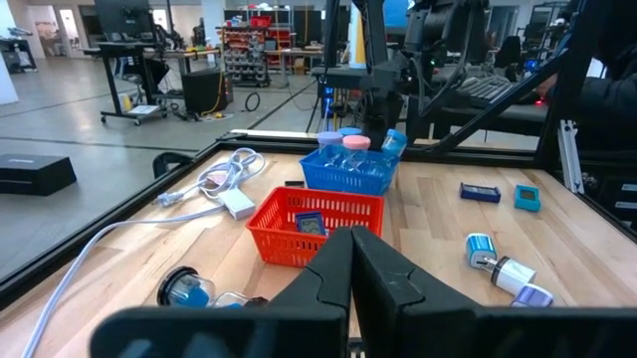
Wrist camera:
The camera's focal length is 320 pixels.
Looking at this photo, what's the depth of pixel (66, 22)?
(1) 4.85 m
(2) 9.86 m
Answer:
1
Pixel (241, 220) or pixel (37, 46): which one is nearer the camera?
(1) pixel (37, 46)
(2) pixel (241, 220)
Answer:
2
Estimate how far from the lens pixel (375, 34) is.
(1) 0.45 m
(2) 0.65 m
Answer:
2
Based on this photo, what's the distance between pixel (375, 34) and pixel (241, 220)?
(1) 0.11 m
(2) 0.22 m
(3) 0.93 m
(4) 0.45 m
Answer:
4
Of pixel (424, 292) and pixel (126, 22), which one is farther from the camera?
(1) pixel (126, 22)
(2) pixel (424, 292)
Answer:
1
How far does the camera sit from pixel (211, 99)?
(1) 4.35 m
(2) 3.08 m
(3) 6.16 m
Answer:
1
